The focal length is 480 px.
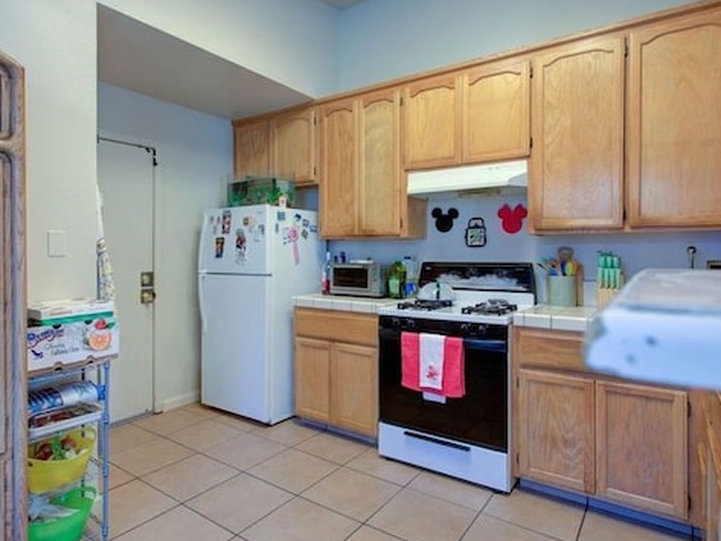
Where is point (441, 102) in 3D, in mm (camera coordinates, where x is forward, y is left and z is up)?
(2975, -488, 1032)

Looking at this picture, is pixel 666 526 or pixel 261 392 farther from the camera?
pixel 261 392

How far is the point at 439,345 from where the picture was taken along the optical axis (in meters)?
2.57

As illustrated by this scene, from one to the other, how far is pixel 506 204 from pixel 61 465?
2.72 metres

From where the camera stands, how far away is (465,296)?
3.16 m

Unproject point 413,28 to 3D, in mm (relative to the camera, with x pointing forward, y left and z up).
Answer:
(3448, -373, 1736)

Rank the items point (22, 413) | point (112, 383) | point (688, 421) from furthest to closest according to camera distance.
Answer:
point (112, 383)
point (688, 421)
point (22, 413)

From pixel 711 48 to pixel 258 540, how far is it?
2977 millimetres

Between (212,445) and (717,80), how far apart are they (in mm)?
3283

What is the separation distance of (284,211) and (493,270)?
1439 millimetres

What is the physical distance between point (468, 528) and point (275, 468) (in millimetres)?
1090

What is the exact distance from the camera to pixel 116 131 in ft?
10.4

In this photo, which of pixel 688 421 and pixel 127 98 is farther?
pixel 127 98

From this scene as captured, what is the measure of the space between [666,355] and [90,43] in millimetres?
2500

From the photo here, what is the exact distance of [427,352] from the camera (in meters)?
2.61

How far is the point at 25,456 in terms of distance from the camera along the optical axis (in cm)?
161

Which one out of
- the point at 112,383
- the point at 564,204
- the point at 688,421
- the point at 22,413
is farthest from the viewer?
the point at 112,383

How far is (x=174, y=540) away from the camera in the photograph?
2005mm

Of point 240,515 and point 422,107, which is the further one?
point 422,107

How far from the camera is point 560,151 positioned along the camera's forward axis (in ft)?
8.60

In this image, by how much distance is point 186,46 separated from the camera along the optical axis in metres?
2.58

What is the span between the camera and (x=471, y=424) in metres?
2.54

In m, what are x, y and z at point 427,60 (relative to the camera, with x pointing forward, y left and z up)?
(3.40, -0.46, 1.48)
